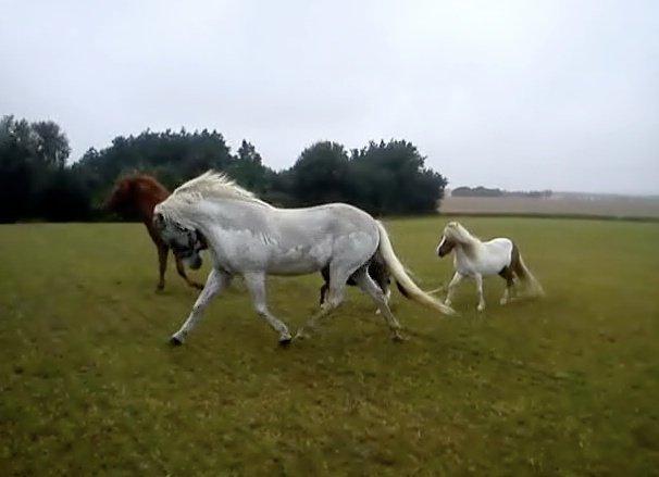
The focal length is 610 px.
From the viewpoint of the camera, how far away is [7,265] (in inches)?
528

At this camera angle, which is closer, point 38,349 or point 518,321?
point 38,349

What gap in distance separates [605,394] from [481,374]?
119 cm

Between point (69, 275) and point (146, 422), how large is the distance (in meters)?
8.20

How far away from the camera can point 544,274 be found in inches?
530

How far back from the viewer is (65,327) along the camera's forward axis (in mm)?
8000

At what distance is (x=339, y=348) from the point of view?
23.7 ft

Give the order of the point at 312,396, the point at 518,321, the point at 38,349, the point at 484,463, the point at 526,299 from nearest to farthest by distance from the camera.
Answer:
the point at 484,463, the point at 312,396, the point at 38,349, the point at 518,321, the point at 526,299

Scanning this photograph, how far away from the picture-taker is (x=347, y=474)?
14.7 ft

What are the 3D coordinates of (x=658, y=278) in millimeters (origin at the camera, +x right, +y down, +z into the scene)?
(6897, 844, 12891)

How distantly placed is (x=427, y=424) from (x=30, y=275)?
9687 mm

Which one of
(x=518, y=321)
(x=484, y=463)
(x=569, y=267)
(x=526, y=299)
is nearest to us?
(x=484, y=463)

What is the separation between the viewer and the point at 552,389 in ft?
19.9

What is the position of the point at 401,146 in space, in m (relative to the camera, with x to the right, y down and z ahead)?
(3.16, -4.04, 26.86)

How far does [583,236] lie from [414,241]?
23.9 feet

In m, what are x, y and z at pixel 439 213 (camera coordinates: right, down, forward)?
(4.74, -1.07, 26.41)

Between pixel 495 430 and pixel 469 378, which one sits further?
pixel 469 378

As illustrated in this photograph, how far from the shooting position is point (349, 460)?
4660 mm

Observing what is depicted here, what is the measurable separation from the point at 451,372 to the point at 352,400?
52.0 inches

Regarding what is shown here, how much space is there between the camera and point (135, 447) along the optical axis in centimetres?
473

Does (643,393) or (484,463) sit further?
(643,393)

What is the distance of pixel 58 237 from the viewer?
21.0 meters

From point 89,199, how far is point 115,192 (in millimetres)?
24358
